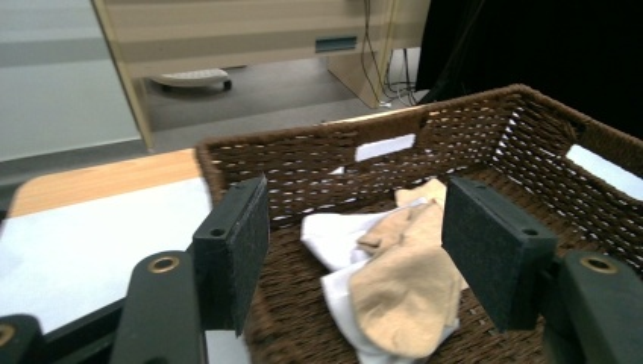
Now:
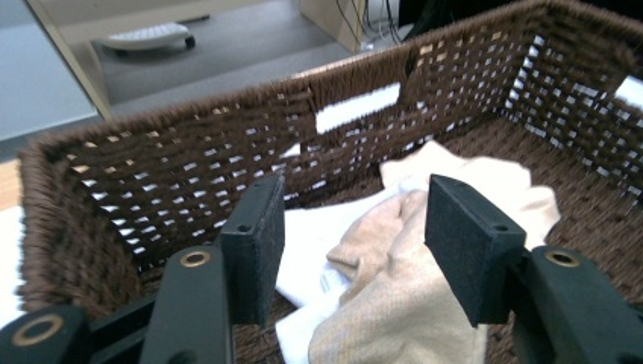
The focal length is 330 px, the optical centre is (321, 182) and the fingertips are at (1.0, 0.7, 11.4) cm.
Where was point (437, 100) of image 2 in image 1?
[440, 149]
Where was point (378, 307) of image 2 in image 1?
[392, 259]
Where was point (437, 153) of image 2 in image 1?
[439, 187]
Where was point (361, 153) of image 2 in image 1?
[383, 181]
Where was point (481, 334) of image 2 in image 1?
[457, 290]
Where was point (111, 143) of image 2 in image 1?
[237, 148]
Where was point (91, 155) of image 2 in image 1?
[223, 154]
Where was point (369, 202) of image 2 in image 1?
[387, 212]
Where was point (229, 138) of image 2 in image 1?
[301, 156]
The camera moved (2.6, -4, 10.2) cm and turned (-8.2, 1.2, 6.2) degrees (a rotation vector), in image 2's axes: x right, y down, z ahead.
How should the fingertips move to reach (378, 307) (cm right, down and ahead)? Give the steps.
Same point in image 1: (392, 259)
Lens distortion: small
Without the rotation = (392, 259) rotated by (8.2, -1.2, -6.2) degrees = (389, 203)
Parallax in y = 203 − 307 = -104 px
Pixels from centre = 203 − 182 = 21 px
Depth = (focal length × move down − pixels from centre × move ahead) ÷ parallax = (330 × (-4) − 21 × 10.2) ÷ (-104) = (-1320 − 214.2) ÷ (-104) = -1534.2 ÷ (-104) = 14.8 cm
Right of the camera = (x − centre x) × depth ÷ focal length = (378 − 321) × 14.8 ÷ 330 = 2.6 cm
Down from the camera = (y − centre y) × depth ÷ focal length = (307 − 182) × 14.8 ÷ 330 = 5.6 cm
Offset = (right, down, depth) − fingertips = (2.6, 5.6, 14.8) − (1.0, 0.7, 11.4) = (1.6, 4.9, 3.4) cm
If I closed now, would that point be between the fingertips? no
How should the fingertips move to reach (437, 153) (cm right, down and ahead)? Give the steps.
Same point in image 1: (439, 187)
Lens distortion: small
Without the rotation = (439, 187) rotated by (8.2, -1.2, -6.2) degrees = (430, 127)
Parallax in y = 127 − 153 = -26 px
Pixels from centre = 127 − 182 = -55 px
Depth = (focal length × move down − pixels from centre × move ahead) ÷ parallax = (330 × (-4) − (-55) × 10.2) ÷ (-26) = (-1320 − (-561)) ÷ (-26) = -759 ÷ (-26) = 29.2 cm
Right of the camera = (x − centre x) × depth ÷ focal length = (437 − 321) × 29.2 ÷ 330 = 10.3 cm
Down from the camera = (y − centre y) × depth ÷ focal length = (153 − 182) × 29.2 ÷ 330 = -2.6 cm
Offset = (right, down, depth) − fingertips = (10.3, -2.6, 29.2) − (1.0, 0.7, 11.4) = (9.3, -3.3, 17.8) cm
If I closed now, would that point be between the fingertips? no
